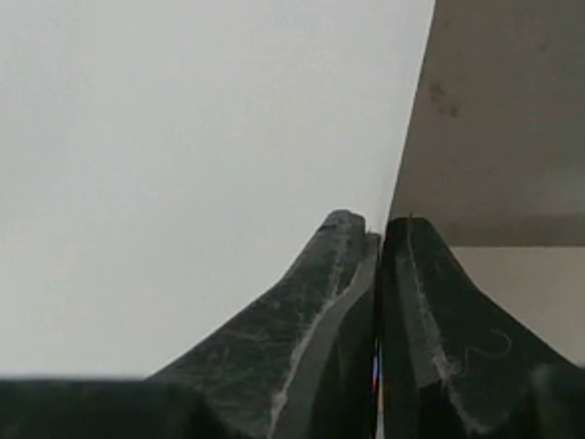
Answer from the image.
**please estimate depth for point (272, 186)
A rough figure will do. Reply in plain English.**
Close to 275 mm.

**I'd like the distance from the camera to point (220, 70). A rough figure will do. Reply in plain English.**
Close to 277 mm.

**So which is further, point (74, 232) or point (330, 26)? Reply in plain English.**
It would be point (74, 232).

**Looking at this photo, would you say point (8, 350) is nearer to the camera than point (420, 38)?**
nope

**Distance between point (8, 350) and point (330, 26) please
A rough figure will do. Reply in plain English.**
The distance is about 166 mm.

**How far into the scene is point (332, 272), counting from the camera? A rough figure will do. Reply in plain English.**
Estimated at 114 mm.

